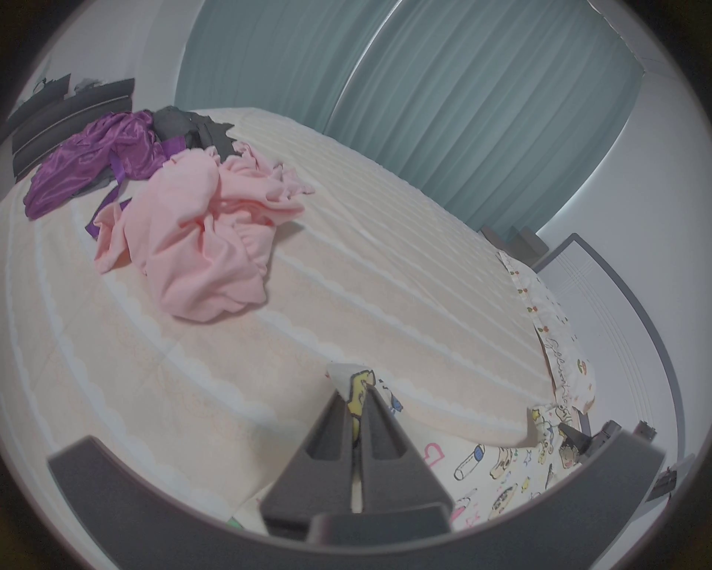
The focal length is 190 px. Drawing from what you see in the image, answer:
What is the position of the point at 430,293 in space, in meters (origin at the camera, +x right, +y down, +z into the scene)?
(0.132, 0.014, 0.319)

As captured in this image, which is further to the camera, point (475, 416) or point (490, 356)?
point (490, 356)

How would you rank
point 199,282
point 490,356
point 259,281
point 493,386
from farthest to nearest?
point 490,356, point 493,386, point 259,281, point 199,282

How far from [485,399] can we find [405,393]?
15.5 cm

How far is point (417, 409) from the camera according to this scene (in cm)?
17.4

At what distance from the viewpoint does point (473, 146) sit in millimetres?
888

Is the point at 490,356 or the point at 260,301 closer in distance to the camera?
the point at 260,301

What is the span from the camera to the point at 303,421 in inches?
5.00

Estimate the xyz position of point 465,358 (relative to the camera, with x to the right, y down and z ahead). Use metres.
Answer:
(0.168, 0.111, 0.256)

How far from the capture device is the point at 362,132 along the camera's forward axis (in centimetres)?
99.3

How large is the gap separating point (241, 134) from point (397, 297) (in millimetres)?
625

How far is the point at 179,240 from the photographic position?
4.27 inches

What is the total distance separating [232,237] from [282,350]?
102 millimetres

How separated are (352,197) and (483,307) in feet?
1.314

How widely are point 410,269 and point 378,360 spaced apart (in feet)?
0.637

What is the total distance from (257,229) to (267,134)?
1.944 ft

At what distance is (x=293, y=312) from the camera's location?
0.185 m

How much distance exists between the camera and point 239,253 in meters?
0.133

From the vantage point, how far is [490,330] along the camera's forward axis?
0.349 m

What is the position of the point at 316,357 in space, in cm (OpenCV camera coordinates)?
(-3.5, 6.5, 16.7)

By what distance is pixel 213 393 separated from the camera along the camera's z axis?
0.110m

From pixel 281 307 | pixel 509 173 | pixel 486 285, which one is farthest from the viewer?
pixel 509 173

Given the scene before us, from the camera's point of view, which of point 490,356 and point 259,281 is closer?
point 259,281
